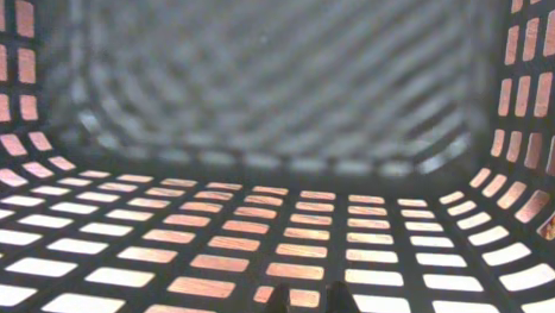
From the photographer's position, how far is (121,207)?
26.5 cm

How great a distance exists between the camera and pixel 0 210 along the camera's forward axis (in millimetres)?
249

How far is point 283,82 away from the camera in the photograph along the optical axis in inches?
12.22

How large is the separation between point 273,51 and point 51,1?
7.41 inches

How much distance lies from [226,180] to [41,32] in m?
0.195

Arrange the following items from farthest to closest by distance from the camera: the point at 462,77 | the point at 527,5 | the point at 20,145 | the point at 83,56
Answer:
the point at 83,56, the point at 20,145, the point at 462,77, the point at 527,5

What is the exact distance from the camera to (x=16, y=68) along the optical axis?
320 millimetres

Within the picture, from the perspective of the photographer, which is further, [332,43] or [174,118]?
[174,118]

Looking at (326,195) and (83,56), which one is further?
(83,56)

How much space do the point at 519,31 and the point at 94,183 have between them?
0.335 m

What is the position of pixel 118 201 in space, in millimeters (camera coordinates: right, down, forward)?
(-109, 31, 277)

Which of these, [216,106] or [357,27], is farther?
[216,106]

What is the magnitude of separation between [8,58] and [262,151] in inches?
8.08

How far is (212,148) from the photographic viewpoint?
328 millimetres

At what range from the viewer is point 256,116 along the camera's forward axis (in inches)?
12.51

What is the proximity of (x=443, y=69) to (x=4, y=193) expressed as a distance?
1.064 ft

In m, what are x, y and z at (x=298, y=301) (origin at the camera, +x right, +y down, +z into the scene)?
(0.009, 0.062, 0.163)

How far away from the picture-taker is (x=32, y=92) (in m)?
0.333

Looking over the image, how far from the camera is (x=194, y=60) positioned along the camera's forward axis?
321 mm

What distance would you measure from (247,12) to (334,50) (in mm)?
75

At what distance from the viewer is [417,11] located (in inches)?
11.20

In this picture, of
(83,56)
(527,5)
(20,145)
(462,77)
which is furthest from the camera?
(83,56)

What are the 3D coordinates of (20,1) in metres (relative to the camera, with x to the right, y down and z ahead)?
(-0.198, -0.120, 0.320)
